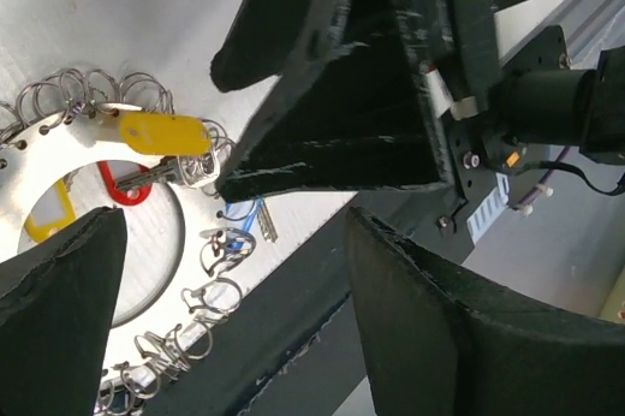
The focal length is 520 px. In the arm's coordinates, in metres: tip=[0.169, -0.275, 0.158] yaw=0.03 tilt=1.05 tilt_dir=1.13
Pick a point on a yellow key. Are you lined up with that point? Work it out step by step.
Yellow key: at (158, 134)
Where the gripper would land if lowered vertically: (70, 192)
Gap right in the picture ≈ 0.027 m
Gap up in the picture ≈ 0.028 m
Picture right, in the arm's axes = (cos(yaw), sin(yaw)) = (cos(0.03), sin(0.03)) = (1.000, 0.030)
Picture up, in the arm's axes = (-sin(yaw), cos(yaw)) = (-0.030, 1.000)
Move = gap right * picture right + gap up * picture up = 0.027 * (1.000, 0.030) + 0.028 * (-0.030, 1.000) = (0.026, 0.029) m
Goal = tip + move = (0.169, -0.275) + (0.026, 0.029) = (0.195, -0.246) m
Length of the move = sqrt(0.026^2 + 0.029^2) = 0.039 m
Lined up (within 0.02 m)? 0.039 >= 0.02, so no
